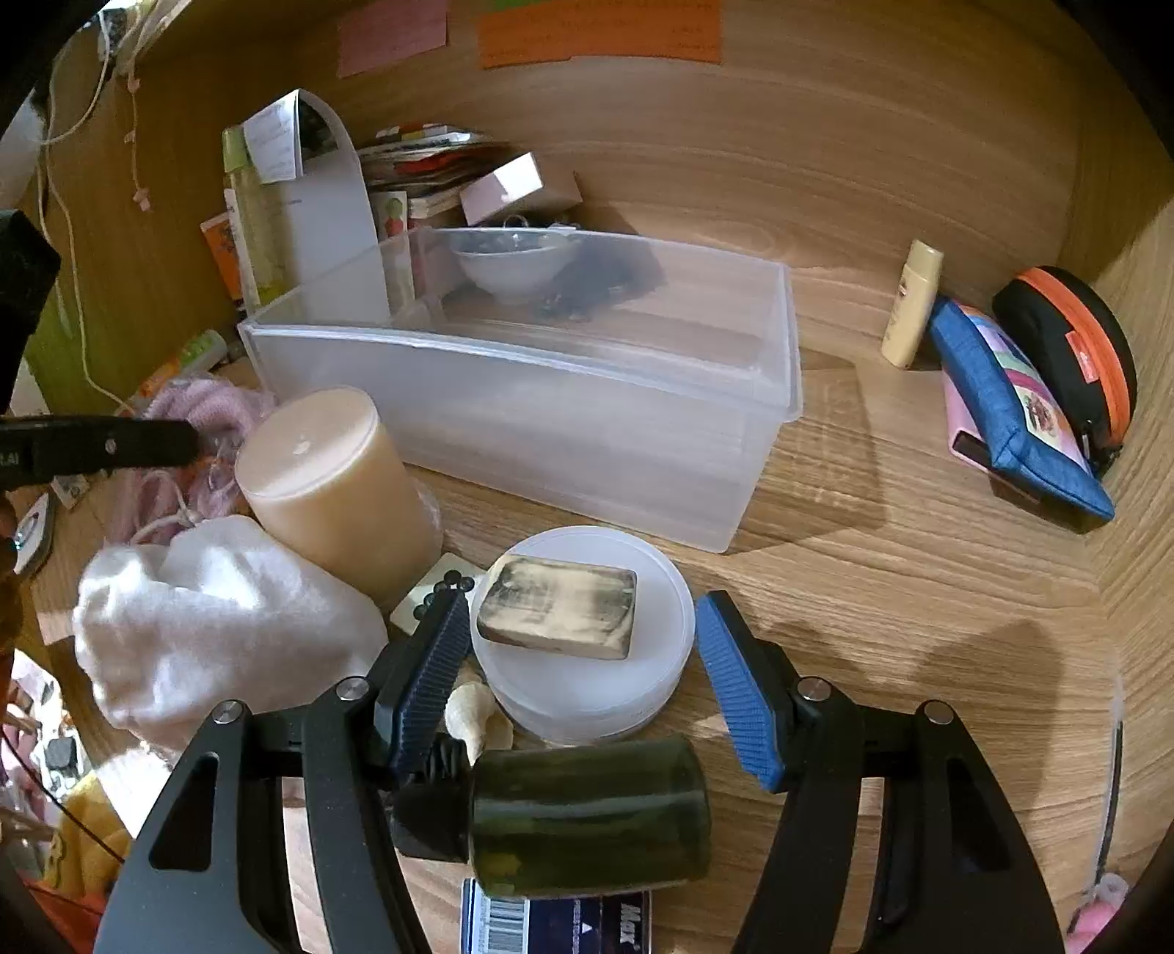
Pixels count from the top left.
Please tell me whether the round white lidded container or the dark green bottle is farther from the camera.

The round white lidded container

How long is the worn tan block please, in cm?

4.2 cm

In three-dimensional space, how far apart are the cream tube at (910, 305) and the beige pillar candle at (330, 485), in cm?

36.0 cm

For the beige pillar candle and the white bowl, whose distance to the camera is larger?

The white bowl

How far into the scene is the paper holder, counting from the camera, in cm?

28.1 cm

